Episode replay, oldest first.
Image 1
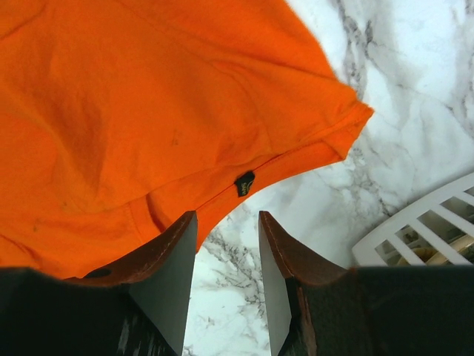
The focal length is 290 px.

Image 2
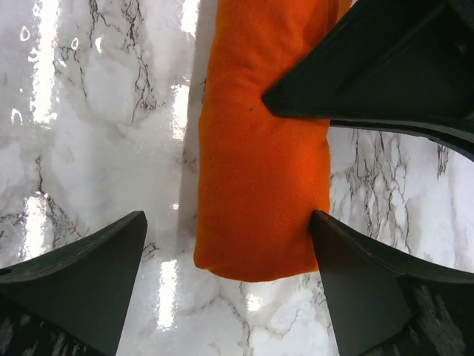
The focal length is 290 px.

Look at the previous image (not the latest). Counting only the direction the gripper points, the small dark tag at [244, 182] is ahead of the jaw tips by sixty-three millimetres.
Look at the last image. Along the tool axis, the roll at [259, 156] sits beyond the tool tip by nineteen millimetres.
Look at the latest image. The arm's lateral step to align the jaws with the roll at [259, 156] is sixteen millimetres right.
